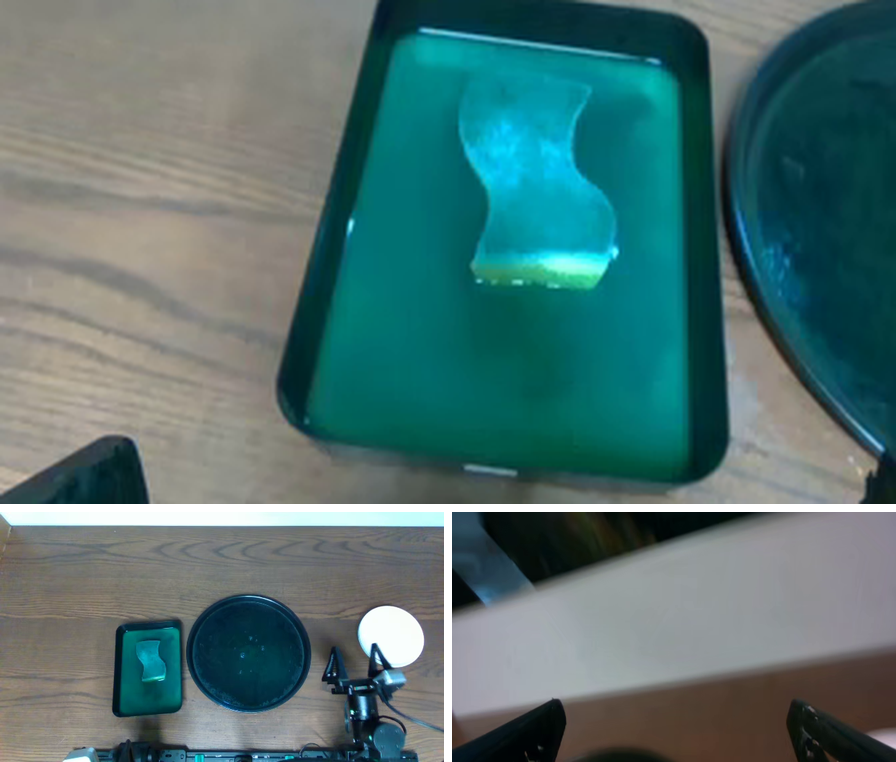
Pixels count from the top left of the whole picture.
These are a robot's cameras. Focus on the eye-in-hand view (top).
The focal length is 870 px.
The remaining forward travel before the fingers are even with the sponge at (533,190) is 31.5cm.
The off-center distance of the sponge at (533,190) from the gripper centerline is 1.4cm right.
